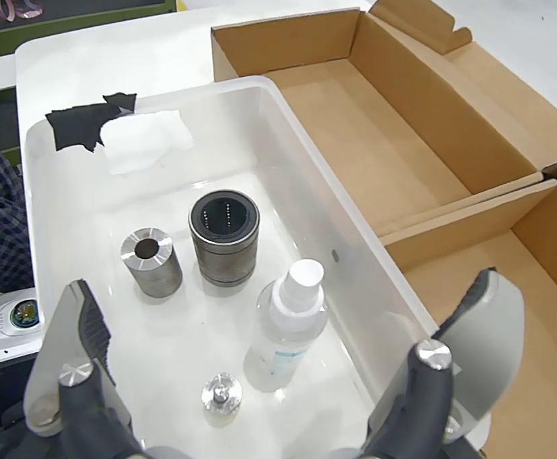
Q1. What's nearer the camera in this picture, pixel (274,261) or pixel (177,395)?
A1. pixel (177,395)

Q2. Which lies at a shorter distance from the camera: the small spray bottle or pixel (457,283)?
A2. the small spray bottle

Q3. How far is the grey steel bushing located at (151,257) from where the picture was taken?
A3. 23.4 centimetres

Q4. At which pixel can you see the little metal knob, and how far away, in cm?
A4. (221,393), 21.1 centimetres

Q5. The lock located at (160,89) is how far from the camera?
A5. no lock visible

Q6. How far do you reckon pixel (307,390) is from pixel (464,345)?
A6. 18.3 centimetres

